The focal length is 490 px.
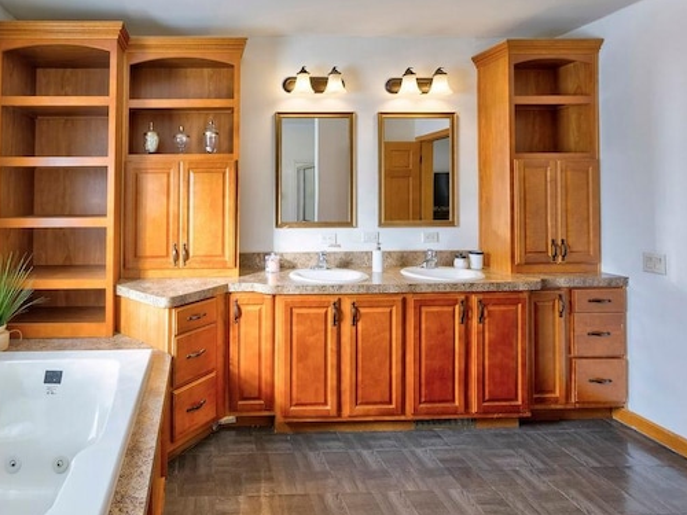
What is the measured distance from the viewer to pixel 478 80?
11.5ft

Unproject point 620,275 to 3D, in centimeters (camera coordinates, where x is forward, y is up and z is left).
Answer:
(311, -11, -176)

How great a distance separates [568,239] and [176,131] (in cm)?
272

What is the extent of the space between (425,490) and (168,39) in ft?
9.59

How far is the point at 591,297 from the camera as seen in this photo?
3.08 m

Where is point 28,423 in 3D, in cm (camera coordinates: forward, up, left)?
(218, -72, 137)

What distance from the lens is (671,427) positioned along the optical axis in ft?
9.09

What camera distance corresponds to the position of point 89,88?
3238 mm

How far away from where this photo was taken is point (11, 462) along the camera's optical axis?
2066 millimetres

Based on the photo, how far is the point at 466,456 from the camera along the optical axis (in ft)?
8.87

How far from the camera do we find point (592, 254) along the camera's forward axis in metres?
3.24

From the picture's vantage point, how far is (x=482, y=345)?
9.68 feet

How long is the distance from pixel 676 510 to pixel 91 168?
148 inches

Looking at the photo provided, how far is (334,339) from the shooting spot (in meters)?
2.89

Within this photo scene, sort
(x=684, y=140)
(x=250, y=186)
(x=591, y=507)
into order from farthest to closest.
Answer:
(x=250, y=186) > (x=684, y=140) > (x=591, y=507)

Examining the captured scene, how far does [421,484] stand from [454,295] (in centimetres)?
105

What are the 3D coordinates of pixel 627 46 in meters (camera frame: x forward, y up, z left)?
(3.01, 1.32, -1.77)

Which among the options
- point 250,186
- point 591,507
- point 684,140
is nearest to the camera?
point 591,507

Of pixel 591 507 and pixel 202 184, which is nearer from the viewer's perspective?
pixel 591 507

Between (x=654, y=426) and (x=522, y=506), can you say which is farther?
(x=654, y=426)

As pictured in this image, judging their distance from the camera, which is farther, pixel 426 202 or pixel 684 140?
pixel 426 202

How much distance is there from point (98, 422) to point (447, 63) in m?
3.10

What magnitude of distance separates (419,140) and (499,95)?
2.01 ft
